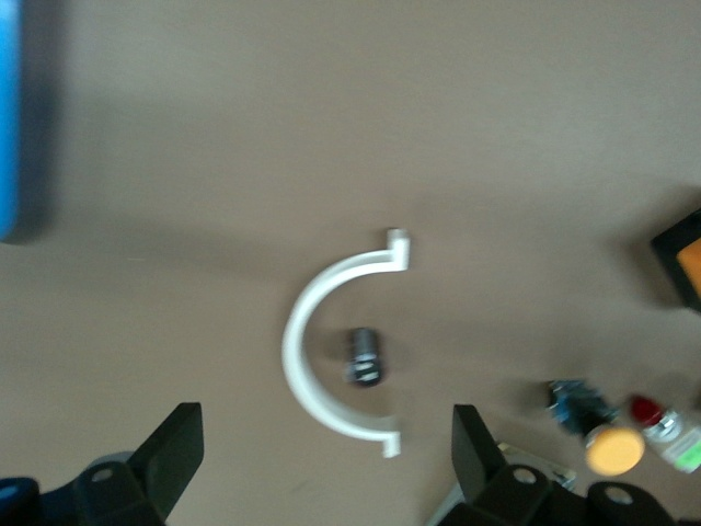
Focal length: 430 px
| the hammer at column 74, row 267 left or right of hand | No hammer visible. |
